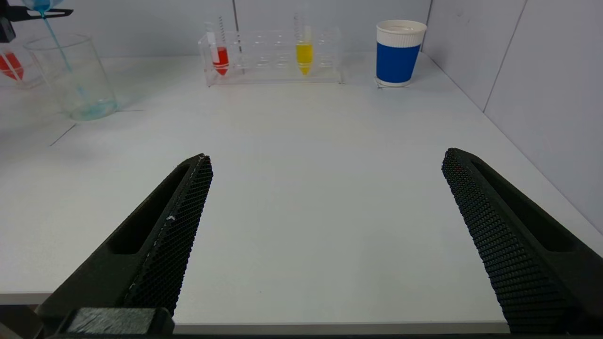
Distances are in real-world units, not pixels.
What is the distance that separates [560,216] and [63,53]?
0.592 meters

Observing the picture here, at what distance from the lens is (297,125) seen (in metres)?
0.423

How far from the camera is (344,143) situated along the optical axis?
387mm

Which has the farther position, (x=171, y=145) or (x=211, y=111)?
(x=211, y=111)

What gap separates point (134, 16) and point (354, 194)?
622 mm

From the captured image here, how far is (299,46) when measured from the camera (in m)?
0.511

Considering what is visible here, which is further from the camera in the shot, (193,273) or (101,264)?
(193,273)

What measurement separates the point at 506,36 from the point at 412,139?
17.9cm

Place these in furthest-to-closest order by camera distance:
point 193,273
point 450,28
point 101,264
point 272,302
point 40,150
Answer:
point 450,28 > point 40,150 > point 193,273 > point 272,302 > point 101,264

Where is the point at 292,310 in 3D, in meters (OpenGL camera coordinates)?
(-0.008, -0.098, -0.218)

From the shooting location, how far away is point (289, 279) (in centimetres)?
23.8

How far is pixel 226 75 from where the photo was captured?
1.793ft

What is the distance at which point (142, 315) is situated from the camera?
0.200 feet

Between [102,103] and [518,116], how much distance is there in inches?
22.41

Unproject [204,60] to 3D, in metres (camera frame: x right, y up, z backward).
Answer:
(-0.169, 0.191, -0.518)

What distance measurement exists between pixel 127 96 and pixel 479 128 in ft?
1.794

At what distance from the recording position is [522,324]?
0.078m

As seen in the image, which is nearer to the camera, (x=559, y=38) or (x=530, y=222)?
(x=530, y=222)

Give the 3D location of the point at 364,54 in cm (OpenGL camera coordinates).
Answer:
(13.0, 25.4, -65.4)

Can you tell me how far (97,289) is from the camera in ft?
0.220

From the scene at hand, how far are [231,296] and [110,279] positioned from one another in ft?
0.566

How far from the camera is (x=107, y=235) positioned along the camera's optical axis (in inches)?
10.87

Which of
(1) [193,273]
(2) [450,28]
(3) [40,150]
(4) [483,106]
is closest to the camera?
(1) [193,273]
